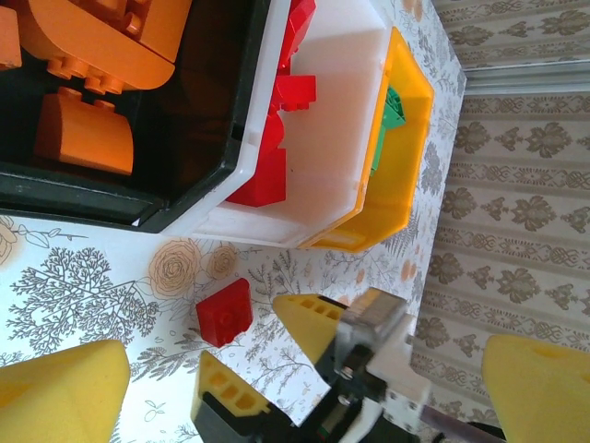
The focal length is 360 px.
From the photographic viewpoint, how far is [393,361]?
175 mm

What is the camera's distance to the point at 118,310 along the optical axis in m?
0.21

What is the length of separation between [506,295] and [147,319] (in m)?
0.68

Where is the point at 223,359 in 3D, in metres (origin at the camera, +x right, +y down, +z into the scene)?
(-0.061, 0.113, 0.294)

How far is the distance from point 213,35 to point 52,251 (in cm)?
13.4

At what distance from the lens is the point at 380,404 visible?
176mm

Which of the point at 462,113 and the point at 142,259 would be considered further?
the point at 462,113

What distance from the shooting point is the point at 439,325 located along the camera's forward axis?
0.75m

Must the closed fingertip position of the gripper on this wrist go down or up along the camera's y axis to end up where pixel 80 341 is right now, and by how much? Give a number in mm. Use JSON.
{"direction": "down", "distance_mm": 32}

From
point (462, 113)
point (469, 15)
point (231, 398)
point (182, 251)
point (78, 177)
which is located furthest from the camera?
point (462, 113)

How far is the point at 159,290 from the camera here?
234 millimetres

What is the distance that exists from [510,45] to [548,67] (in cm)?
10.1

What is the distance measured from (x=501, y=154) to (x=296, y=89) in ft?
2.03

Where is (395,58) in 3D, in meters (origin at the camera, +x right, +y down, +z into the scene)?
(0.078, -0.130, 0.283)

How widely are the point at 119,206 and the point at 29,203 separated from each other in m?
0.03

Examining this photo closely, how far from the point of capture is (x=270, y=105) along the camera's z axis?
0.777ft

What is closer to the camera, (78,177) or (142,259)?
(78,177)

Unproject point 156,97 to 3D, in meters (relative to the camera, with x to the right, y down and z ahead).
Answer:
(-0.076, -0.067, 0.191)

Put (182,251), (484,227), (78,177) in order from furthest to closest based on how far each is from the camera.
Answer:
(484,227) > (182,251) > (78,177)

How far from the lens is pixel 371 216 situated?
14.54 inches

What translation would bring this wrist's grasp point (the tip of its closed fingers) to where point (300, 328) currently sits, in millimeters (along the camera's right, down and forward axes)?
(0, 50, 191)

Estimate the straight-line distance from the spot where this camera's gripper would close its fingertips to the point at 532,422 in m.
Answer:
0.05

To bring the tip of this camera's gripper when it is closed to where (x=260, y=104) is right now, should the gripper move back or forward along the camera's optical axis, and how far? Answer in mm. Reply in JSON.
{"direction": "forward", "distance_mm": 75}

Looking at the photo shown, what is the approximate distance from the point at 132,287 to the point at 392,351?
155 millimetres

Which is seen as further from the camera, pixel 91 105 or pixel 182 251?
pixel 182 251

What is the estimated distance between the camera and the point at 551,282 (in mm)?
648

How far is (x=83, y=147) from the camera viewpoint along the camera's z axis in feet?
0.50
